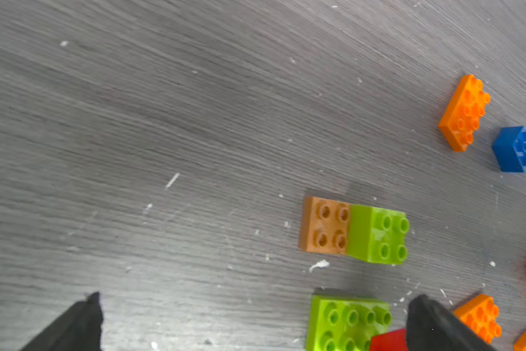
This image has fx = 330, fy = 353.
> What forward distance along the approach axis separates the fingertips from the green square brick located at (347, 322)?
3.0 in
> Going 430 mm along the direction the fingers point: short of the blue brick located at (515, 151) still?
nope
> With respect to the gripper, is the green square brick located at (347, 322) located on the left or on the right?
right
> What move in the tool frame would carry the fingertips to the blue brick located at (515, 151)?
10.2 in to the right, 2.8 in down, 8.5 in forward
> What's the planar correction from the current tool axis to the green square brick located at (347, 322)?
2.5 in to the right, 4.2 in down
